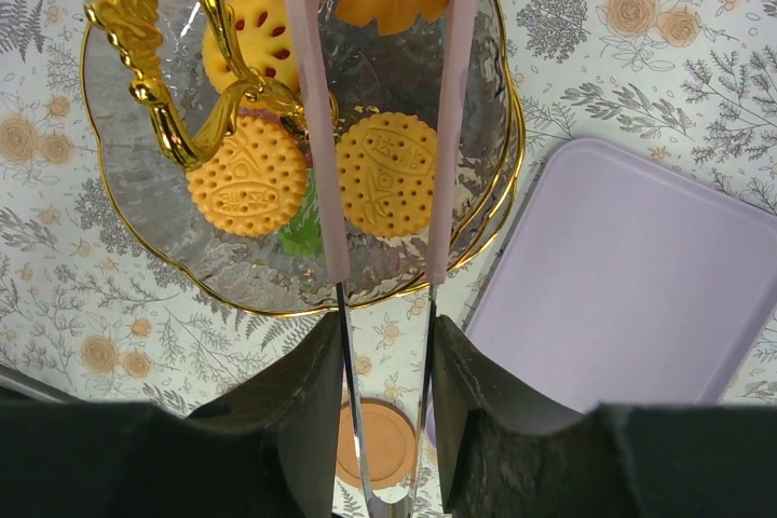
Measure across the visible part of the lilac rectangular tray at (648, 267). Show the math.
Physical span ≈ 22.4 cm
Opposite edges: (511, 237), (750, 348)
Apparent span = sqrt((750 - 511)^2 + (348 - 237)^2) = 264 px
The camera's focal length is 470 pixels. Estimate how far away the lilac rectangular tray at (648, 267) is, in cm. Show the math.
Distance from the camera = focal length * physical span / apparent span = 470 * 22.4 / 264 = 39.9 cm
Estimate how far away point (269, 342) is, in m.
0.443
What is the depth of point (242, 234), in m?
0.191
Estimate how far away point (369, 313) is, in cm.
42.8
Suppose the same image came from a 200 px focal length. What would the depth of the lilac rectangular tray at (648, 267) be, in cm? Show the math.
Distance from the camera = focal length * physical span / apparent span = 200 * 22.4 / 264 = 17.0 cm
